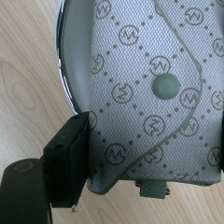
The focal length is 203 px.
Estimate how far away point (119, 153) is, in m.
0.08
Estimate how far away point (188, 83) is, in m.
0.08
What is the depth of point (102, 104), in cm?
8.0
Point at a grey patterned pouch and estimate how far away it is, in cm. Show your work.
Position in the image: (155, 93)
Opposite edges: (90, 95), (222, 98)
Size in the image = sqrt((222 - 90)^2 + (98 - 95)^2) = 132 px
Real size ≈ 5.3 cm
Distance = focal length * real size / size in the image = 203 * 5.3 / 132 = 8.2 cm
